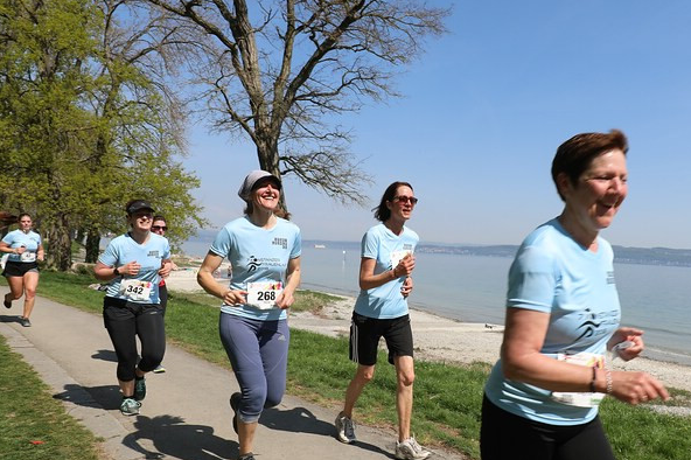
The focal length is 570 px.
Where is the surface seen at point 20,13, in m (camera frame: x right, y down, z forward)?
(-11.75, -7.84, 24.53)

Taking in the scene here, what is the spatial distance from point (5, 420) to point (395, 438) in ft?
11.8

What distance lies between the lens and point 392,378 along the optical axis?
24.8ft

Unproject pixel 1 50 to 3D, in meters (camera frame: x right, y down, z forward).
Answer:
(-12.07, -6.25, 23.77)

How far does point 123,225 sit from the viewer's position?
27.3 metres

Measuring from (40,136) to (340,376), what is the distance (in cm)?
1988

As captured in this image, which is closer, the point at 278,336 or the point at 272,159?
the point at 278,336

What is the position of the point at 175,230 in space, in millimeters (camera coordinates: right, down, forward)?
(-6952, 195, 25839)

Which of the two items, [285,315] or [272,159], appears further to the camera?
[272,159]

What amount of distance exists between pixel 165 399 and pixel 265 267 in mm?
3192

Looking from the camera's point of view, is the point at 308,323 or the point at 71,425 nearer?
the point at 71,425

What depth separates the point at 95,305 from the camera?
50.0 feet

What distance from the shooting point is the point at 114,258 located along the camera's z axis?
624 centimetres

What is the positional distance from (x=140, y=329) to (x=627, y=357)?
505 centimetres

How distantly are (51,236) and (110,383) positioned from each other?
25.1 metres

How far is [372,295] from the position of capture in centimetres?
503

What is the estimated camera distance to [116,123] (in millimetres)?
24749

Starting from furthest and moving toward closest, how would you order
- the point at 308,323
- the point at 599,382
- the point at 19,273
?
the point at 308,323
the point at 19,273
the point at 599,382

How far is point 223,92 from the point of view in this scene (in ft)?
74.2

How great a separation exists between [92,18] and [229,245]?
76.5ft

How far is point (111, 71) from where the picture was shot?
25.0 metres

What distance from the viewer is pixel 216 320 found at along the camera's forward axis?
1397 cm

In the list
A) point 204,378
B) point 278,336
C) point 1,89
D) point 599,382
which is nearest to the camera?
point 599,382
